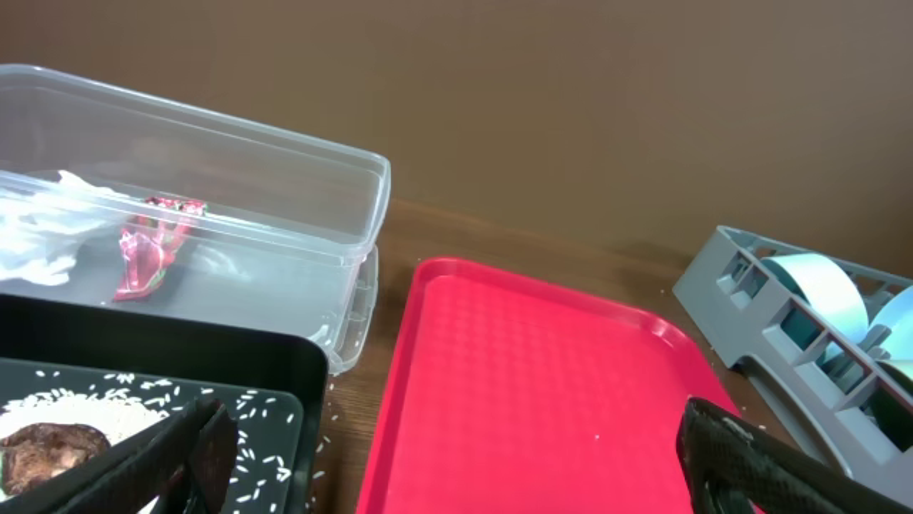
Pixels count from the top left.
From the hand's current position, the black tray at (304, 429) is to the left.
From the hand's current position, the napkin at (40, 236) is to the left.
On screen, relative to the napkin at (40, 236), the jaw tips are lower.
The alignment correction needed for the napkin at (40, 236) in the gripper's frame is 27 centimetres to the left and 5 centimetres down.
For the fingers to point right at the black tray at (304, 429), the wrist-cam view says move down.
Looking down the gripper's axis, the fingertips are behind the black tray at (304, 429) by 13 centimetres.
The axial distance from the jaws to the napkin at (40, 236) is 21 centimetres.
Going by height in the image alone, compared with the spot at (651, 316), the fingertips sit lower.
